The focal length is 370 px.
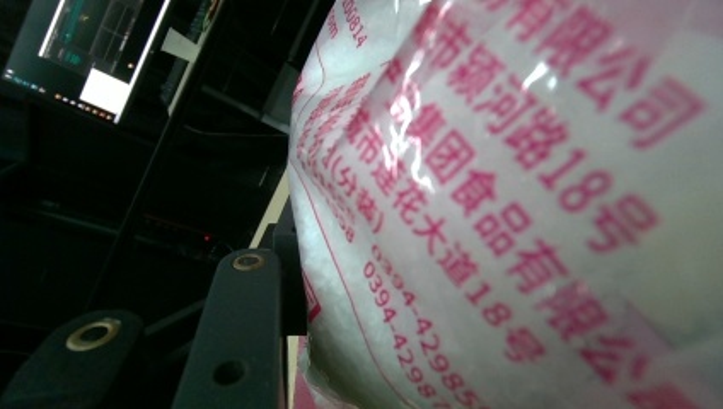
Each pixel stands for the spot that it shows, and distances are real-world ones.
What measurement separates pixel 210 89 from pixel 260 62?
261 millimetres

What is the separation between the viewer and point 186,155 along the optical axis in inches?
59.98

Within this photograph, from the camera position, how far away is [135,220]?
44.05 inches

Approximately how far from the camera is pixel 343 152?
6.8 cm

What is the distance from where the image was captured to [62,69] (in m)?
1.553

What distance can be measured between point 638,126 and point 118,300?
5.295ft

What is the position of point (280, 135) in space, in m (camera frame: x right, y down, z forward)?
(-0.423, -0.363, 1.935)

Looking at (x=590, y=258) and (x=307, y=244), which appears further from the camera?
(x=307, y=244)

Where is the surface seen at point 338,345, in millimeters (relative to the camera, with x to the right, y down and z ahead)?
(-5, 30, 79)

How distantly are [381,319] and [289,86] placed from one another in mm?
1724

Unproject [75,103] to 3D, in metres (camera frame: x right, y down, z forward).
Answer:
(-1.250, -0.446, 1.606)

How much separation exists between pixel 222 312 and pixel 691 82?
0.076m

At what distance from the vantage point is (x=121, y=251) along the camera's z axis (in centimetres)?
120.2

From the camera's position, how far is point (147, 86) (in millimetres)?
1652

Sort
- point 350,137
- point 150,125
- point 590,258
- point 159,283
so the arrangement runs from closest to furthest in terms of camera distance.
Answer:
point 590,258
point 350,137
point 159,283
point 150,125

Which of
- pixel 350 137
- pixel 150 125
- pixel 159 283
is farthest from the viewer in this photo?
pixel 150 125

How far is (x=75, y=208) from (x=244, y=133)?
2.814ft

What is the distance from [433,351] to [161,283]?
5.144 ft

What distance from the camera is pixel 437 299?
0.197ft

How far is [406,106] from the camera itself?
0.060 m

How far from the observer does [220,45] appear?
1.016 meters

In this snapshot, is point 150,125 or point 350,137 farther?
point 150,125

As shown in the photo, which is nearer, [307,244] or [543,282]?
[543,282]
